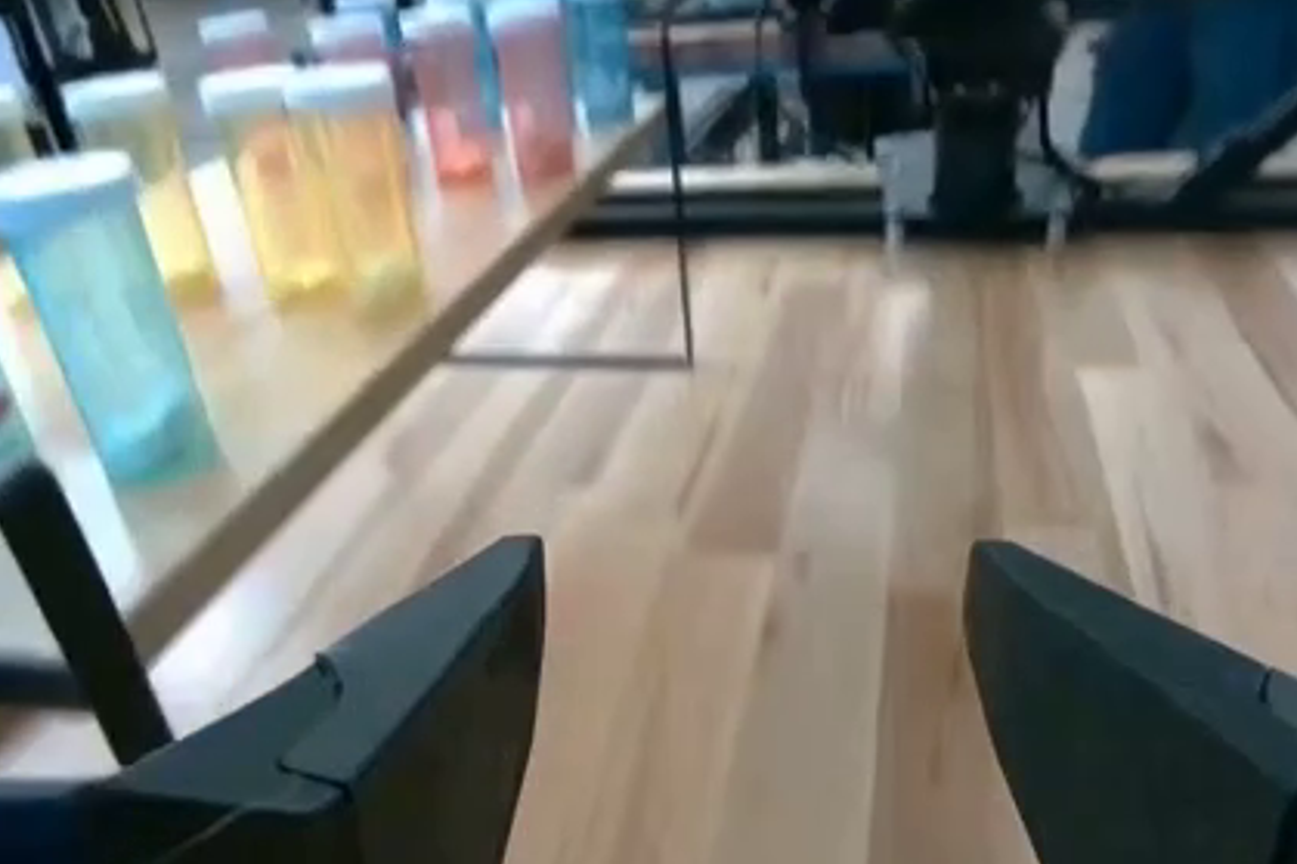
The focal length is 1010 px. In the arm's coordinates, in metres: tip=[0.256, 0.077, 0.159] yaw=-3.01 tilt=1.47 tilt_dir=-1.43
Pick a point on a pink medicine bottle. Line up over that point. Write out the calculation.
Pink medicine bottle: pixel (524, 17)
Going straight down, the gripper lands: below the picture
Error right in the picture ≈ -0.066 m
Error up in the picture ≈ 0.297 m
Picture right, in the arm's axes = (cos(yaw), sin(yaw)) = (cos(-3.01), sin(-3.01)) = (-0.991, -0.131)
Picture up, in the arm's axes = (-sin(yaw), cos(yaw)) = (0.131, -0.991)
Move = error right × picture right + error up × picture up = -0.066 × (-0.991, -0.131) + 0.297 × (0.131, -0.991) = (0.104, -0.286) m
New position = tip + move = (0.256, 0.077) + (0.104, -0.286) = (0.360, -0.209) m
Distance to move = √(0.104² + (-0.286)²) = 0.304 m
Lined up before the move (within 0.02 m)? 0.304 ≥ 0.02, so no
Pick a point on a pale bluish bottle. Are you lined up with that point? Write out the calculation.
Pale bluish bottle: pixel (63, 202)
Going straight down, the gripper lands: below the picture
Error right in the picture ≈ -0.121 m
Error up in the picture ≈ 0.089 m
Picture right, in the arm's axes = (cos(yaw), sin(yaw)) = (cos(-3.01), sin(-3.01)) = (-0.991, -0.131)
Picture up, in the arm's axes = (-sin(yaw), cos(yaw)) = (0.131, -0.991)
Move = error right × picture right + error up × picture up = -0.121 × (-0.991, -0.131) + 0.089 × (0.131, -0.991) = (0.132, -0.072) m
New position = tip + move = (0.256, 0.077) + (0.132, -0.072) = (0.388, 0.005) m
Distance to move = √(0.132² + (-0.072)²) = 0.150 m
Lined up (within 0.02 m)? 0.150 ≥ 0.02, so no
